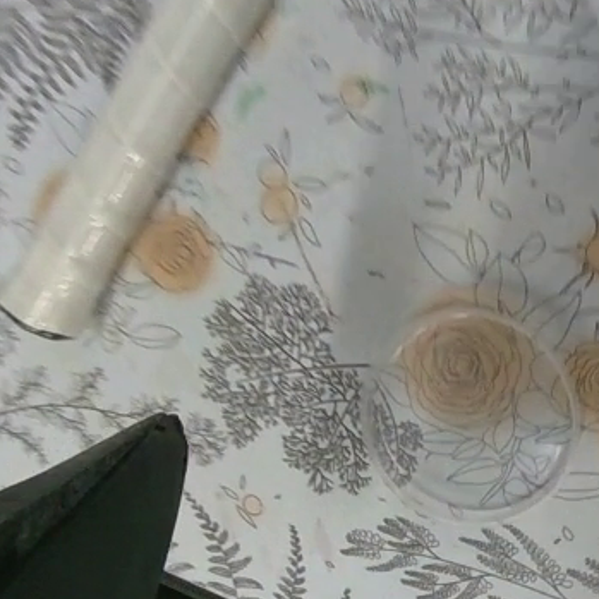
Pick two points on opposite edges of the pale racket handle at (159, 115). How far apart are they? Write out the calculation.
Real size: about 2.5 cm
Edge pixels: (113, 89), (189, 132)
Apparent size = sqrt((189 - 113)^2 + (132 - 89)^2) = 87 px
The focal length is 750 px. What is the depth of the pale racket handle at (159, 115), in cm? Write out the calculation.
Depth = focal length * real size / apparent size = 750 * 2.5 / 87 = 21.6 cm
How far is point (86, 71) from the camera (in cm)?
25.5
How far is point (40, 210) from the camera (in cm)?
26.8
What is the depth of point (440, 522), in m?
0.23
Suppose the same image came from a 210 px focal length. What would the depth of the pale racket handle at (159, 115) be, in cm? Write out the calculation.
Depth = focal length * real size / apparent size = 210 * 2.5 / 87 = 6.0 cm
